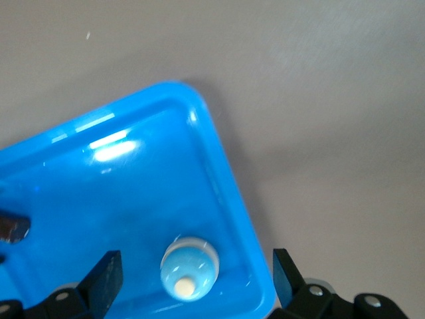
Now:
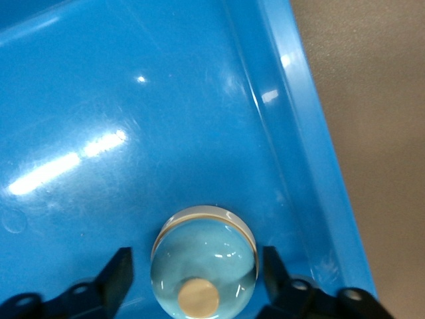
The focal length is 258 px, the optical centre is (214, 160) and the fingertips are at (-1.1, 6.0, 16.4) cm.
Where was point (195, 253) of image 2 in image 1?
[185, 264]
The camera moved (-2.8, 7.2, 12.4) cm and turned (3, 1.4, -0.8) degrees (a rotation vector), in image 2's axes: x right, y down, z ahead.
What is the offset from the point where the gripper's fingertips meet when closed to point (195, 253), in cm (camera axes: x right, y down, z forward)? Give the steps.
In image 1: (185, 264)
Lens distortion: small
With the camera's turn undone = (185, 264) rotated by (-3, -1.4, 0.8) degrees = (176, 280)
Shift in y = 280 - 253 = 27 px
Pixels from centre = 280 - 160 = 120 px
Depth = (focal length × move down - pixels from centre × move ahead) / shift = (258 × 7.2 - 120 × 12.4) / 27 = (1857.6 - 1488) / 27 = 369.6 / 27 = 13.7 cm
Right of the camera = (x - centre x) × depth / focal length = (195 - 214) × 13.7 / 258 = -1.0 cm
Down from the camera = (y - centre y) × depth / focal length = (253 - 160) × 13.7 / 258 = 4.9 cm
Offset = (right, down, depth) - fingertips = (-1.0, 4.9, 13.7) - (-1.1, 6.0, 16.4) = (0.1, -1.1, -2.7) cm
Between the fingers? maybe
